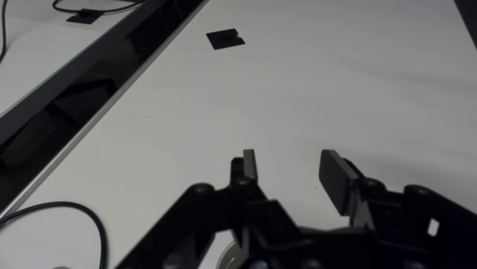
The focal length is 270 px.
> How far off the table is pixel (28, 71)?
Its height is 3.0 cm.
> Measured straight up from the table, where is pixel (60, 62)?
Its height is 3.0 cm.
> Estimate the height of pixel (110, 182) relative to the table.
Its height is 0.0 cm.
